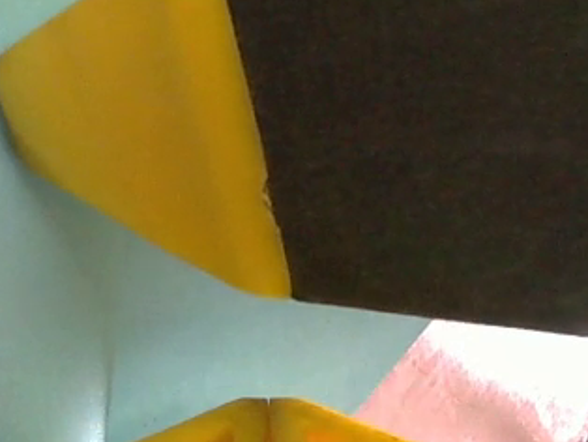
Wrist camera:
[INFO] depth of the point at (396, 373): 16.4 centimetres
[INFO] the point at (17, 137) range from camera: 8.4 centimetres
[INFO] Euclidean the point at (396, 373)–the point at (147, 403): 6.7 centimetres
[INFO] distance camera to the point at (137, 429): 11.3 centimetres
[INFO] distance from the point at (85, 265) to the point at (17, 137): 2.3 centimetres
